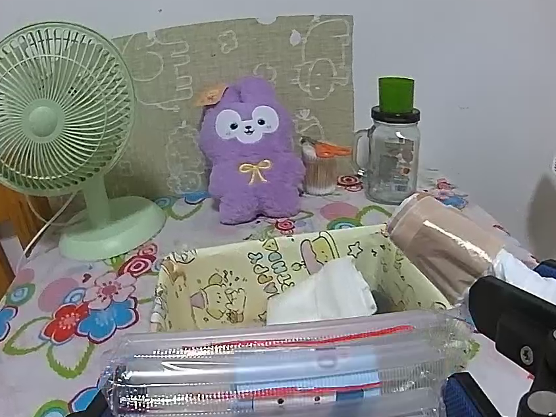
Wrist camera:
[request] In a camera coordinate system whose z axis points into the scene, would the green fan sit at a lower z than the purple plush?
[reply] yes
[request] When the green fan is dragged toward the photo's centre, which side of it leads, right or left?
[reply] right
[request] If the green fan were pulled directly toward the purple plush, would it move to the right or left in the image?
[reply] right
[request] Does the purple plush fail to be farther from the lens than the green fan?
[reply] no
